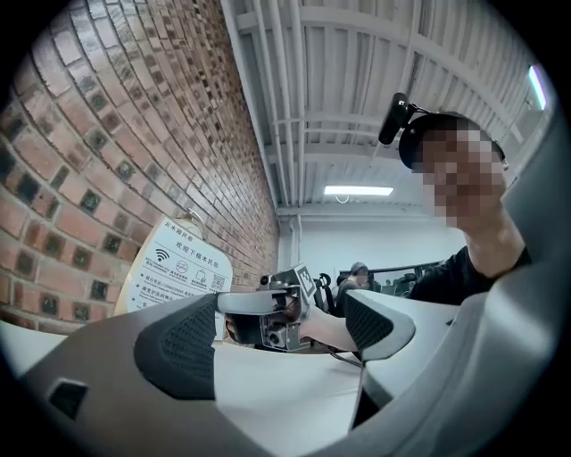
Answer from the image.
more remote of point (287, 236) and point (207, 120) ... Point (287, 236)
point (319, 106) vs point (313, 247) nearer ... Point (319, 106)
camera-to-point (223, 230) distance ... 0.77 m
point (286, 226) / point (313, 247) distance ... 0.94 m
point (287, 236) distance from point (223, 230) ... 2.81 m
sensor-to-point (250, 120) distance ... 1.11 m
point (286, 226) range from camera ... 3.64 m
true distance point (250, 120) to point (319, 106) ... 1.06 m
